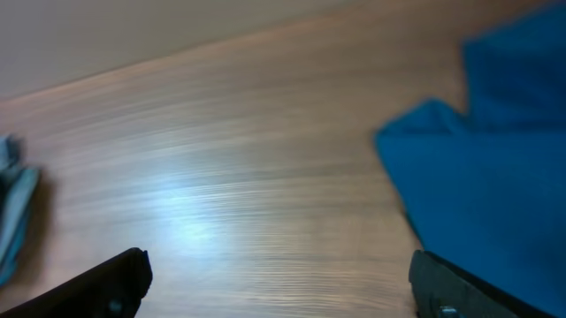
Prompt: After going 8 cm forward, am I still short of the blue cloth located at (474, 163)? Answer yes or no.
Response: yes

Prompt: On which side, left or right, of the fingers is the blue cloth located at (474, 163)?
Response: right

